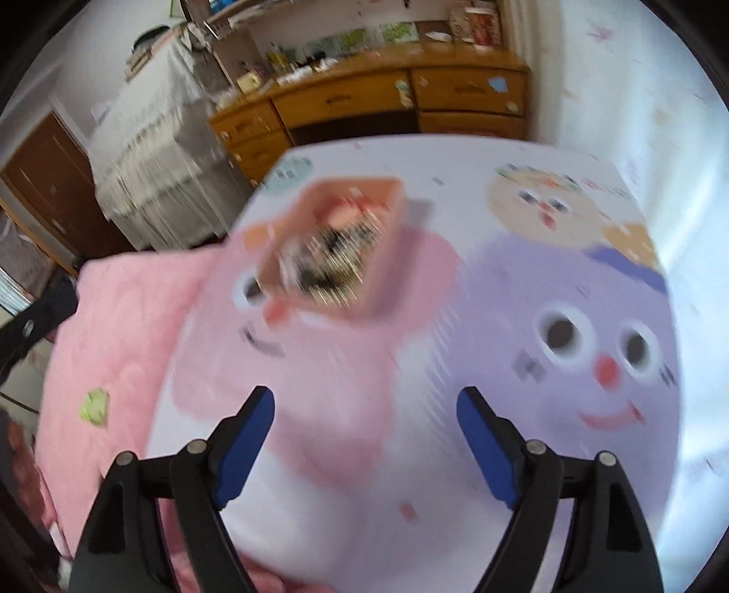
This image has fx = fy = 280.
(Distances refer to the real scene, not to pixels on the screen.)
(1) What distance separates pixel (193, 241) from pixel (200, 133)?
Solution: 29.8in.
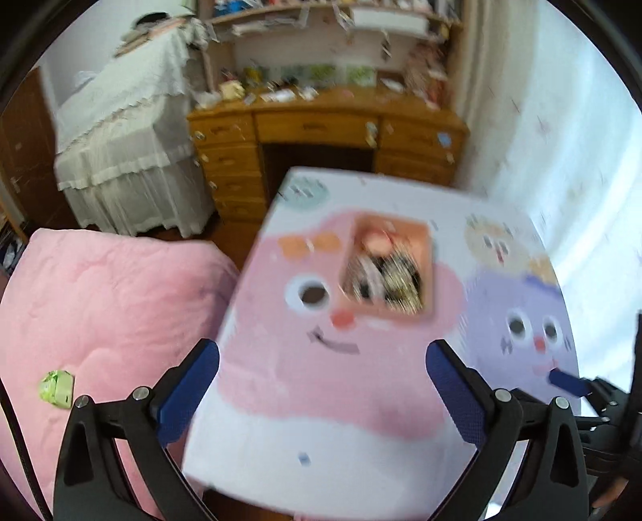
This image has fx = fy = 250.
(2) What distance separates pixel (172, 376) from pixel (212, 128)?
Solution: 44.1in.
